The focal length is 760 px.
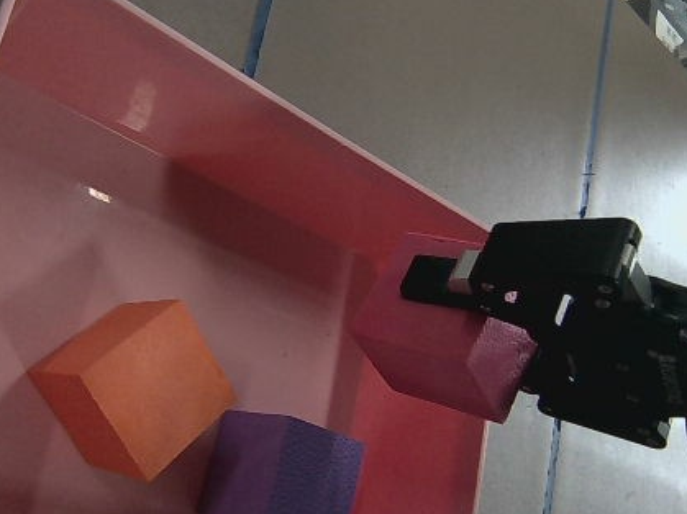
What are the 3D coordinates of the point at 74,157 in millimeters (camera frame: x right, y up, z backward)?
(-141, 52, -391)

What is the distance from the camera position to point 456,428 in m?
0.459

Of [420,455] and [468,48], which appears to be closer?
[420,455]

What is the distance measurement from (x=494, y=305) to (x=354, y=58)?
28.0 cm

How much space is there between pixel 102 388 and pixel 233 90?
14.9 centimetres

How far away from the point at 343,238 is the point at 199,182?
0.111 m

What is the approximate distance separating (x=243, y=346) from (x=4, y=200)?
16.2 cm

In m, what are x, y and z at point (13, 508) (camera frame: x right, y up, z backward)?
(-0.158, -0.121, -0.351)

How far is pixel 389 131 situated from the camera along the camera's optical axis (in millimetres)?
571

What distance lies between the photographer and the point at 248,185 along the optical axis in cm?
45.1

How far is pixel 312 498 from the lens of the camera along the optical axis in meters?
0.402

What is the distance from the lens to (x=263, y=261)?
1.548 ft

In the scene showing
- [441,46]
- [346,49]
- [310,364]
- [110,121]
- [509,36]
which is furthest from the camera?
[509,36]

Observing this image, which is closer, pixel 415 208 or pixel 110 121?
pixel 110 121

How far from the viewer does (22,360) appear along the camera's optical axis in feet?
1.184

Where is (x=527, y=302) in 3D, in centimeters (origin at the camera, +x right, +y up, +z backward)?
(7.5, -1.9, -32.2)

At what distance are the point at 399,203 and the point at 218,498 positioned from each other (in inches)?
7.67

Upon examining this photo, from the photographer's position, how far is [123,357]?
13.22 inches

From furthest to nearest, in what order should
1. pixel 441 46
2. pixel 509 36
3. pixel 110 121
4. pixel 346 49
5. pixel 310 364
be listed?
1. pixel 509 36
2. pixel 441 46
3. pixel 346 49
4. pixel 310 364
5. pixel 110 121

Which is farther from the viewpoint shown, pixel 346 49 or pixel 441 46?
pixel 441 46

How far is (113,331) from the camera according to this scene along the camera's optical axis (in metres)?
0.358

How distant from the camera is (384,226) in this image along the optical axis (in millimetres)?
482
